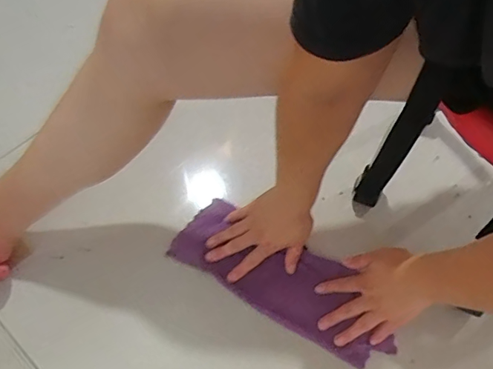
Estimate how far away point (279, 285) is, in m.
0.666
